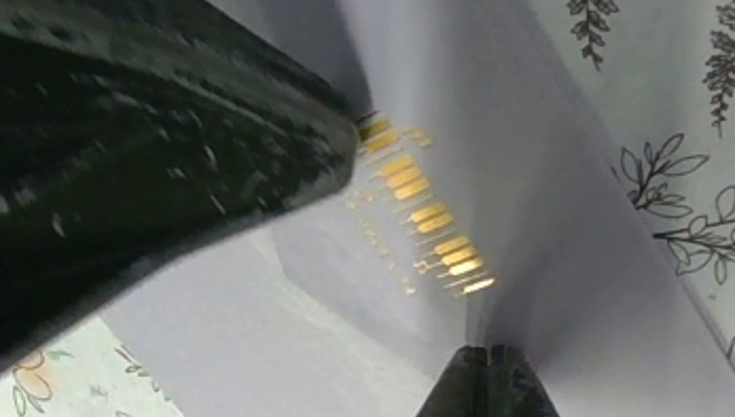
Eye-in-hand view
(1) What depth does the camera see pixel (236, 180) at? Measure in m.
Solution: 0.121
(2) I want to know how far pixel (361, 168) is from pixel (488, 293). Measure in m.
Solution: 0.028
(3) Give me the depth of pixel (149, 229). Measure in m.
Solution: 0.118
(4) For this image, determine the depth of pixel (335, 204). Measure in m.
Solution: 0.149
